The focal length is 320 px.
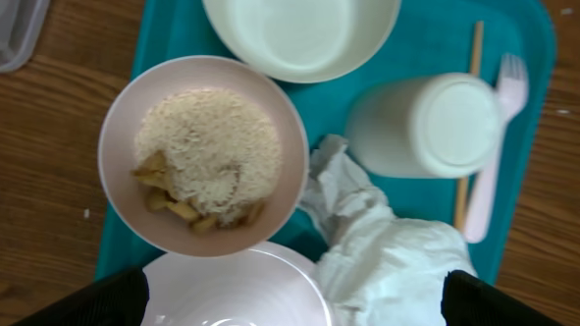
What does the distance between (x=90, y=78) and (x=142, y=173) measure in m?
0.09

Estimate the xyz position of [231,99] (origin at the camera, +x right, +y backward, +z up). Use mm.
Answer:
(-39, -213, 42)

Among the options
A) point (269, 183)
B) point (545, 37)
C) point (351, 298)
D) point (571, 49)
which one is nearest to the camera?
point (351, 298)

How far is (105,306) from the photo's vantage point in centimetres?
7.5

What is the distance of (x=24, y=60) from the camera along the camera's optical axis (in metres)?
0.21

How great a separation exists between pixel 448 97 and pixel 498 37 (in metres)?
0.14

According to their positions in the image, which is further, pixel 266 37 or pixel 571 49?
pixel 571 49

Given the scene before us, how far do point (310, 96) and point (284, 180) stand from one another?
0.07 m

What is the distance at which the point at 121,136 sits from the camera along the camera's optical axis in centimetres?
19.2

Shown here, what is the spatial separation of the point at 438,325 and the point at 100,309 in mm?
213

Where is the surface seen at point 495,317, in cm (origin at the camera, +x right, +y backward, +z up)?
(4.7, -7.0, -3.5)

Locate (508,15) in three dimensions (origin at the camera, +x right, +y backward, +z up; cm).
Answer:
(17.3, -24.9, 11.7)

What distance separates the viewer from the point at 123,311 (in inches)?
3.25

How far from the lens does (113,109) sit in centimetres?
17.9

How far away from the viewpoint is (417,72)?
0.25m

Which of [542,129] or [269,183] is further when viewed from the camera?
[542,129]

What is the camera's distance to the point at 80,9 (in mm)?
217

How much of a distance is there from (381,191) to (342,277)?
6.8 centimetres

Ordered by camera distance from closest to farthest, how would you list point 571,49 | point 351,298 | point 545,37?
point 351,298 < point 545,37 < point 571,49

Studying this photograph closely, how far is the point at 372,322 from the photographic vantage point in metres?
0.21

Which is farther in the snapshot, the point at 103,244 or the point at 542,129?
the point at 542,129

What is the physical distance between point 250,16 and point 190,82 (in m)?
0.06

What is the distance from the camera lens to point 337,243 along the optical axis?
20.4 cm
